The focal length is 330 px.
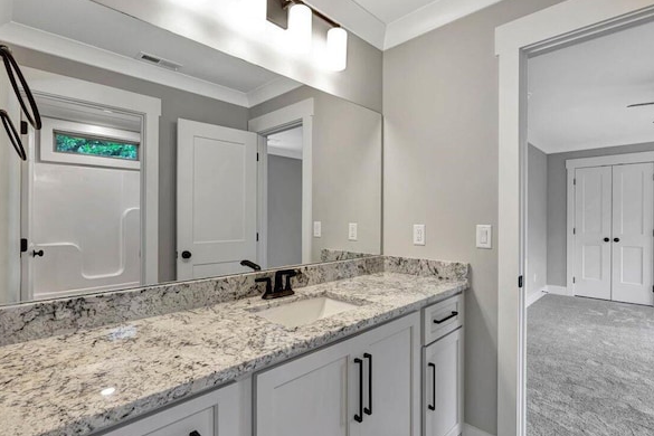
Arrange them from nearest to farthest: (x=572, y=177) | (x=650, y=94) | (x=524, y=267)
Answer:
(x=524, y=267) → (x=650, y=94) → (x=572, y=177)

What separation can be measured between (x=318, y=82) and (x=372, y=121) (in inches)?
19.5

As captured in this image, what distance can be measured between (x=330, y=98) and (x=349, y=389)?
1.48 meters

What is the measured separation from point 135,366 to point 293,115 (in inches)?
52.0

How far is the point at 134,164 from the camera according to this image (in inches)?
47.9

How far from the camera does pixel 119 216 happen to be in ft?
3.84

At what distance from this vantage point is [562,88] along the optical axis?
3022 mm

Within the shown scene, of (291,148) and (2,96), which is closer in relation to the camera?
(2,96)

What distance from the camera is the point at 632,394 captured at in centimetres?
227

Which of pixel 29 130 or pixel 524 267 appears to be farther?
pixel 524 267

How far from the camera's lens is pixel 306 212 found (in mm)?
1850

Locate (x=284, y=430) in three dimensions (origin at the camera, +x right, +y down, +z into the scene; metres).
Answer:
(-0.12, 0.60, 0.94)

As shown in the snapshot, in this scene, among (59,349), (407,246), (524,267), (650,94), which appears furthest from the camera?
(650,94)

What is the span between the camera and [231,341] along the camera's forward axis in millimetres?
950

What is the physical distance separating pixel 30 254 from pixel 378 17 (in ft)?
6.70

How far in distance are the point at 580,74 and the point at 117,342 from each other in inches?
142

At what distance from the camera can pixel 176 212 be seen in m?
1.33

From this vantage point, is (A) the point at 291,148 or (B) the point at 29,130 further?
(A) the point at 291,148

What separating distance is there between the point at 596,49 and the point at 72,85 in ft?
10.3

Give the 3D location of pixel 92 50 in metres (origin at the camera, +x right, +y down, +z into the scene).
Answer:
(-0.78, -0.56, 1.13)

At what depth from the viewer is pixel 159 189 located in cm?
129

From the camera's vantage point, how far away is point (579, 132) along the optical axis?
4438 millimetres

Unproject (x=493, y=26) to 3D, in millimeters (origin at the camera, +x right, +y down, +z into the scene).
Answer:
(848, -974, 1654)
